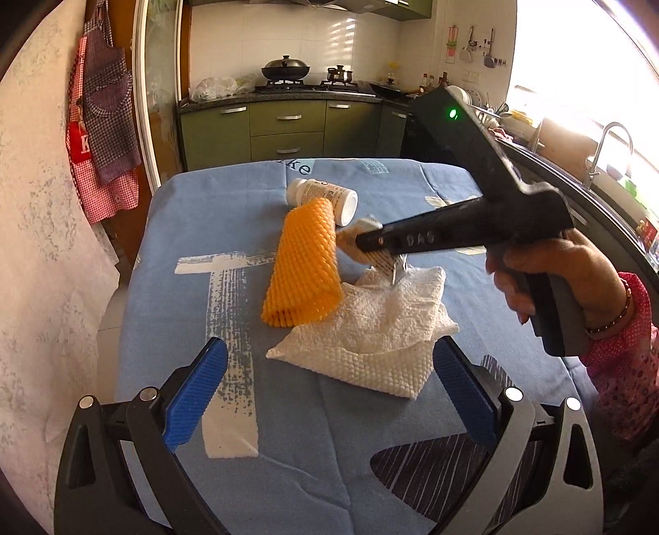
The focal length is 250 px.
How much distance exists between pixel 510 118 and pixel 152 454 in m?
1.829

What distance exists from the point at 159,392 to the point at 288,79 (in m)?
1.813

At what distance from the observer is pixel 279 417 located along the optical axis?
0.494 feet

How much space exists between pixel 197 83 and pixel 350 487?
2.128 meters

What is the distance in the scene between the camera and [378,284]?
0.231 meters

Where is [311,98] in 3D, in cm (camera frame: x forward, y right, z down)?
(126.3, -9.2, -104.1)

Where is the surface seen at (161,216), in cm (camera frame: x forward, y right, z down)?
(30.7, -24.1, -8.1)

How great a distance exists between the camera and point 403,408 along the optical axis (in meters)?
0.159

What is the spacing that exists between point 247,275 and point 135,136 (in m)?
0.854

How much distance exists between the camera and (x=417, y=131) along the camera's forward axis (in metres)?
1.213

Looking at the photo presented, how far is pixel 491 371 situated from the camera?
0.179 m

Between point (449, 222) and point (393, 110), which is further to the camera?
point (393, 110)

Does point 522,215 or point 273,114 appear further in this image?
point 273,114

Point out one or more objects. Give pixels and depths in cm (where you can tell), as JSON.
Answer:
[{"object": "blue patterned cloth", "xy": [288, 473], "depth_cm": 12.1}, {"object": "orange foam net sleeve", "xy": [303, 264]}, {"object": "white pill bottle", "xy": [330, 198], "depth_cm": 29.1}, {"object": "white paper towel", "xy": [371, 329], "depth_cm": 19.8}, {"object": "sink tap", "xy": [599, 150]}]

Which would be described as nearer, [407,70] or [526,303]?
[526,303]

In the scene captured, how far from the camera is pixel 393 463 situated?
12.9 centimetres

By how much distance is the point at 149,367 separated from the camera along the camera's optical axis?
160 millimetres

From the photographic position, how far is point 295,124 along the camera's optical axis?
1.347m
